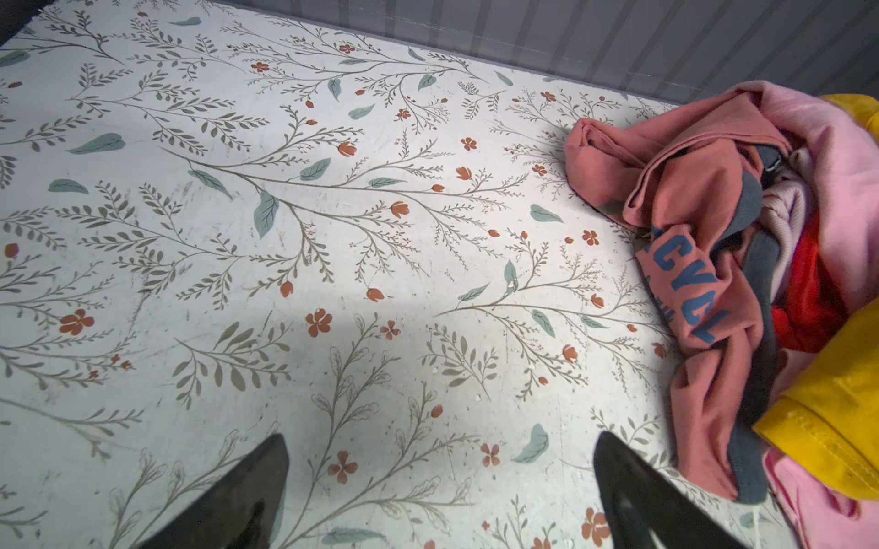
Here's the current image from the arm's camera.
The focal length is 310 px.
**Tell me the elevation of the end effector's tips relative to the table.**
90 mm

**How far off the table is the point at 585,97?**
0 mm

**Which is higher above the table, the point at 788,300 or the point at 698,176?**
the point at 698,176

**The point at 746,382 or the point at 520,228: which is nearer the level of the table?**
the point at 520,228

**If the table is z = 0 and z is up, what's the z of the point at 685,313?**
31 mm

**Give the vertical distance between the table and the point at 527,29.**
21 mm

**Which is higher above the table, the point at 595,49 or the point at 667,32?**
the point at 667,32

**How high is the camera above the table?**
195 mm

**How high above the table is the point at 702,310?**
35 mm

